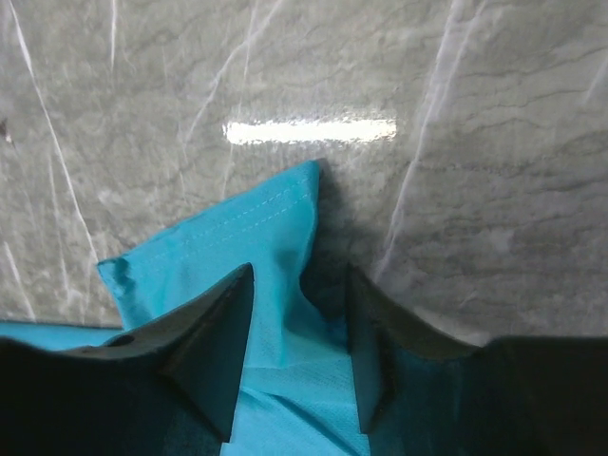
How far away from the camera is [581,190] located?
0.366ft

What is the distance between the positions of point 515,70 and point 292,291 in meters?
0.109

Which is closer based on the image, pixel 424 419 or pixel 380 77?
pixel 424 419

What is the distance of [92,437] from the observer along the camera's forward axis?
45mm

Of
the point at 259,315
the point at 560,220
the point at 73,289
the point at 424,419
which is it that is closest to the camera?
the point at 424,419

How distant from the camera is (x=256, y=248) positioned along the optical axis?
0.162m

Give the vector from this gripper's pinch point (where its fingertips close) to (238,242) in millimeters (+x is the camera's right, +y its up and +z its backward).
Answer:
(-27, 11, -17)

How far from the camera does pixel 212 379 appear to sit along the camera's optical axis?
84mm

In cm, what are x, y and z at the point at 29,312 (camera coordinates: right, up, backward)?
(-21.3, -6.5, -27.9)

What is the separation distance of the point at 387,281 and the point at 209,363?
8.5 centimetres

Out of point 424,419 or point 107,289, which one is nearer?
point 424,419

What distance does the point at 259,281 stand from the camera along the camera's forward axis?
16.4 centimetres

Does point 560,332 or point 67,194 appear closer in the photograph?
point 560,332

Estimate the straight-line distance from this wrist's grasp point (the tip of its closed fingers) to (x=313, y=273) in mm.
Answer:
13

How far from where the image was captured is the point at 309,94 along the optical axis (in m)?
0.139

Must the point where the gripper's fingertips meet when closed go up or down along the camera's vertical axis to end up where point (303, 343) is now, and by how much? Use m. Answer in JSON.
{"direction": "down", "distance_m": 0.029}

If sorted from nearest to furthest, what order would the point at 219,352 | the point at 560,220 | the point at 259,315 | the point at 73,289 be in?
1. the point at 219,352
2. the point at 560,220
3. the point at 259,315
4. the point at 73,289

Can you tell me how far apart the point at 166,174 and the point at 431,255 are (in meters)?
0.128

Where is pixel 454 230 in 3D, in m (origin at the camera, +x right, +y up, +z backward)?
(0.050, -0.001, -0.131)

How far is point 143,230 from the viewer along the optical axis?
199mm

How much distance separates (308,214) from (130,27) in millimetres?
117

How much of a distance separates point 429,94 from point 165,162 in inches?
4.86

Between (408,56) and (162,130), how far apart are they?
4.51 inches

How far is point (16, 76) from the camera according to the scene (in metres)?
0.208

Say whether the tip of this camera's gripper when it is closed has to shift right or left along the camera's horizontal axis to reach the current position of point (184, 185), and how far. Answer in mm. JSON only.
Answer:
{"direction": "left", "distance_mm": 55}

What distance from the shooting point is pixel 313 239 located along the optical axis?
15.3 cm

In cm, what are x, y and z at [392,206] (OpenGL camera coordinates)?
(3.0, 0.7, -13.8)
